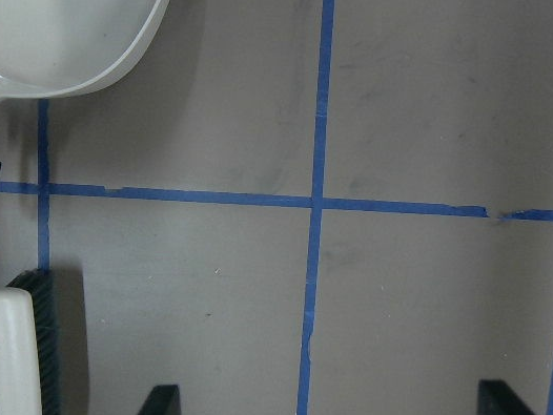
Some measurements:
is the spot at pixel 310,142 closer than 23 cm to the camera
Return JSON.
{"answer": false}
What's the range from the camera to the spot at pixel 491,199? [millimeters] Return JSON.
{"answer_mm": 432}
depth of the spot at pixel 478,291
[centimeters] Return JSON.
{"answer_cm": 44.2}
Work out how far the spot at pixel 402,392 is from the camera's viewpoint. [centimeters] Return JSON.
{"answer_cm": 45.4}
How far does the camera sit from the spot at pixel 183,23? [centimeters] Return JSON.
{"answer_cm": 42.2}
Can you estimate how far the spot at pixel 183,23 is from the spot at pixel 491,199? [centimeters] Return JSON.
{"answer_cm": 31.0}
